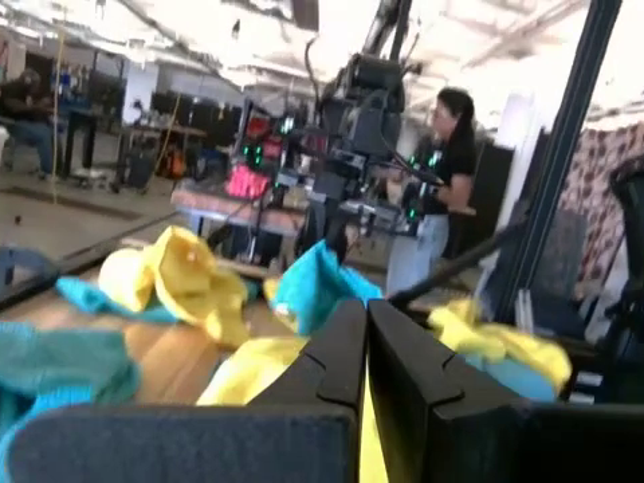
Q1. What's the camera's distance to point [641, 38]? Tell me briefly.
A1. Depth: 10.3ft.

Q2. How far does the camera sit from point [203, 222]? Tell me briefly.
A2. That's 6.3ft.

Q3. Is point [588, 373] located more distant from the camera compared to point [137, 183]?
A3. no

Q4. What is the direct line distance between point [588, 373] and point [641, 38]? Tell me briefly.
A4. Just about 11.4ft.

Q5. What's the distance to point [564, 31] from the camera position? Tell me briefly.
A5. The camera is 12.2ft from point [564, 31].

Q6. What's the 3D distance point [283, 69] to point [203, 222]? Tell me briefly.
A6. Straight line: 9.1ft.

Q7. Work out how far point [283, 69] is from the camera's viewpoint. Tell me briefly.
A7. Around 13.8ft.

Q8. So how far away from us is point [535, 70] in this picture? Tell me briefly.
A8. Roughly 12.9ft from the viewpoint.

